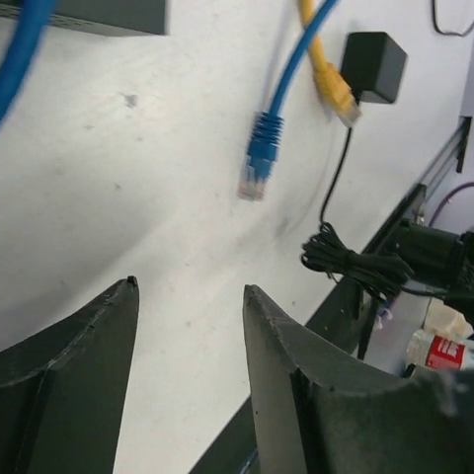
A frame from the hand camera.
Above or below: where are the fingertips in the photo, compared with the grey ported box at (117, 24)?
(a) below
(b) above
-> a
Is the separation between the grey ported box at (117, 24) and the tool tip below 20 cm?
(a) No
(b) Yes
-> b
